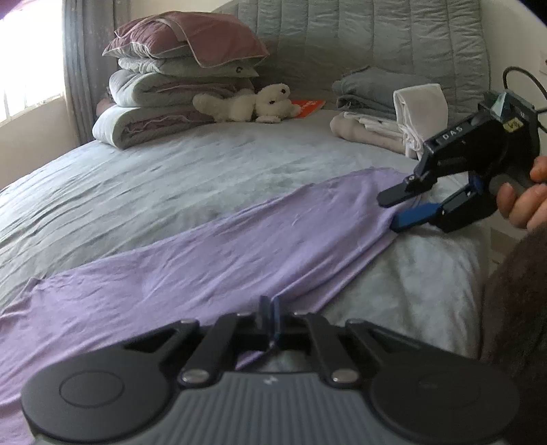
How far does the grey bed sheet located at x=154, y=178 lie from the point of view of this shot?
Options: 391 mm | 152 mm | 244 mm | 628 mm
391 mm

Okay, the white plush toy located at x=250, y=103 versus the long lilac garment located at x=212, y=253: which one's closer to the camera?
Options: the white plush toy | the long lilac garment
the long lilac garment

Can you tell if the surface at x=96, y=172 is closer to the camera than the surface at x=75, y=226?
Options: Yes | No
No

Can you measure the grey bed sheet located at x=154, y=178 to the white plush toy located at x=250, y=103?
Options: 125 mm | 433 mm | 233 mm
433 mm

